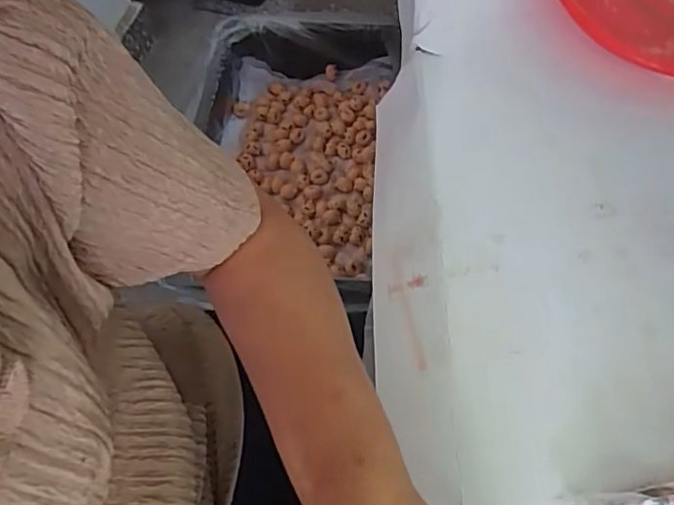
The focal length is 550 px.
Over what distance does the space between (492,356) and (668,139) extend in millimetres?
221

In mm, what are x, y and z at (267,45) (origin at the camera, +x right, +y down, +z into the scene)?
(-129, -394, 1026)

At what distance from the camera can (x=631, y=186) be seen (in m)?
0.380

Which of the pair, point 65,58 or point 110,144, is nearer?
point 65,58

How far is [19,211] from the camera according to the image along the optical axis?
21.0cm

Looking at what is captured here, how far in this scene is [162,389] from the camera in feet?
1.188

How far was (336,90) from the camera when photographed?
3.401 feet

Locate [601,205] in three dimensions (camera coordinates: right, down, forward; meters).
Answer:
(0.193, -0.035, 0.380)

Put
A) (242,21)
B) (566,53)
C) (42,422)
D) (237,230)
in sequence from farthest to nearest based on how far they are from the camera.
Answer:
1. (242,21)
2. (566,53)
3. (237,230)
4. (42,422)

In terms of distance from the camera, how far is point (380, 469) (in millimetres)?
244

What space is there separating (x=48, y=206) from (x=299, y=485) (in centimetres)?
16.9

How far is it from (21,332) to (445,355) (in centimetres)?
23.1

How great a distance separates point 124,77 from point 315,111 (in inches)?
31.75

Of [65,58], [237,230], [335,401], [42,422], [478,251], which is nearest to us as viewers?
[65,58]

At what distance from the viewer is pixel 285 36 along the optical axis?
1006 mm

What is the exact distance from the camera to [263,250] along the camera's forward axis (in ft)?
1.105

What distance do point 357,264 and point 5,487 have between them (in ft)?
2.233

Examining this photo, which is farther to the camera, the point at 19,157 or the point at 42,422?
the point at 42,422

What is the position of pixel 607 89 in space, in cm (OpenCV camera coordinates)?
(21.4, -12.9, 40.2)

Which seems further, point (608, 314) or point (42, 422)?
point (608, 314)

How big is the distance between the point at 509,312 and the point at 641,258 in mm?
104

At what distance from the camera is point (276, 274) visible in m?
0.324

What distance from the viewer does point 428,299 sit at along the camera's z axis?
36.9 cm
